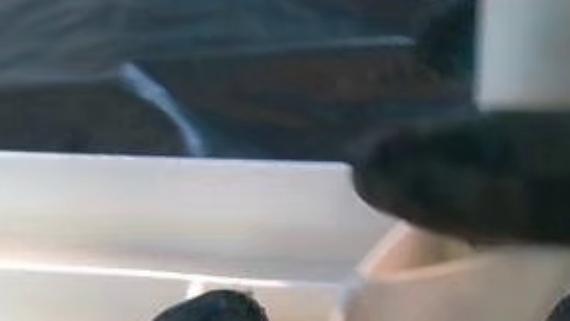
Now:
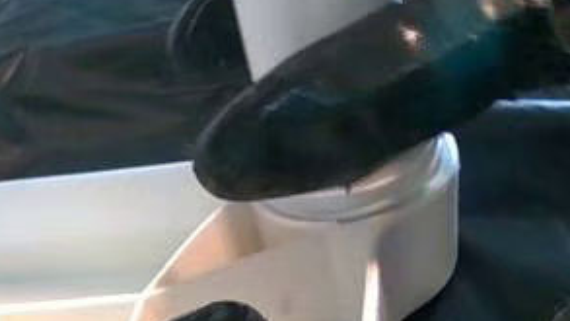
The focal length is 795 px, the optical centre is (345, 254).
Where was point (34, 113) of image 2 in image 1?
[190, 93]
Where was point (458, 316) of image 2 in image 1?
out of view
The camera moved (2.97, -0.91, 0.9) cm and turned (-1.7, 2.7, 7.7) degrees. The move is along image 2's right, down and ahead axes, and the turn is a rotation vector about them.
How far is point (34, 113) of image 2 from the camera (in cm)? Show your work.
Match in image 1: (190, 93)
Lens distortion: small
Corrected for the turn = (190, 93) rotated by (1.7, -2.7, -7.7) degrees = (128, 92)
Parallax in x = 128 - 34 = 94 px
Pixels from centre = 128 - 345 = -217 px
Depth = (focal length × move right - pixels from centre × move ahead) / parallax = (795 × 2.97 - (-217) × 0.9) / 94 = (2361.15 - (-195.3)) / 94 = 2556.45 / 94 = 27.2 cm
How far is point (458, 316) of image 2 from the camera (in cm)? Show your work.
Match in image 1: out of view, so can't triangulate
Estimated depth ≈ 18.4 cm
